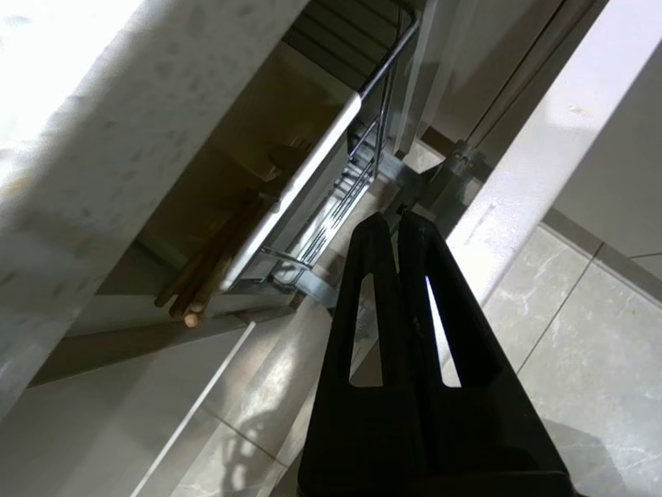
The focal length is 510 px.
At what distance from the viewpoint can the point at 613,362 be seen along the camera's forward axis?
873 millimetres

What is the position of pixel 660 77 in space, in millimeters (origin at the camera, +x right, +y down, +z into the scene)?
(284, -148, 431)

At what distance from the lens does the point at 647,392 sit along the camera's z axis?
0.862 metres

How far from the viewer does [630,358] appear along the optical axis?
2.849 feet

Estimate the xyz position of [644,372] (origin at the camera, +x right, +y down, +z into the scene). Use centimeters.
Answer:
(54.6, 21.6, 86.4)

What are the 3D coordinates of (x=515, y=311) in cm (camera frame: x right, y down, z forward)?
(32.8, 11.2, 90.1)

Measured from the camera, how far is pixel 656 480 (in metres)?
0.859

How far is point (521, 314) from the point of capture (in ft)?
2.951

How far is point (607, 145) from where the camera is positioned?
0.568m

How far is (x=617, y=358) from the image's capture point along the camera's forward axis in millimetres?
872

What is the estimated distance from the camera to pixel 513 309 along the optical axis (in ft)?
2.957

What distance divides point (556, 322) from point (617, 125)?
0.453 metres

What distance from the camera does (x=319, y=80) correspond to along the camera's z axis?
381 mm
